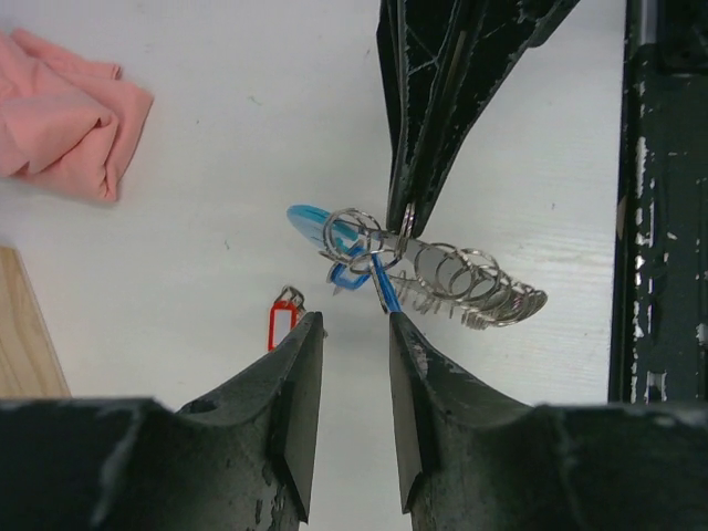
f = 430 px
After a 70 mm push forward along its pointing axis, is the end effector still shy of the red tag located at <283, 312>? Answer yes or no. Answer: Yes.
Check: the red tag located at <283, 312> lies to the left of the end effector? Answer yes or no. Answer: Yes.
